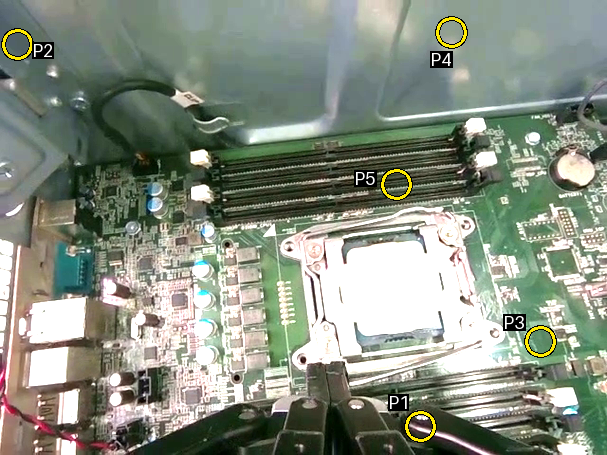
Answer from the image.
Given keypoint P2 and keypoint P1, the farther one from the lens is keypoint P2.
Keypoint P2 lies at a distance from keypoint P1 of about 18 centimeters.
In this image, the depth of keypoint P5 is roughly 21 centimeters.
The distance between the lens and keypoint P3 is 18 centimeters.
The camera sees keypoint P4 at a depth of 16 centimeters.
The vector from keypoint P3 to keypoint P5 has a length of 11 centimeters.
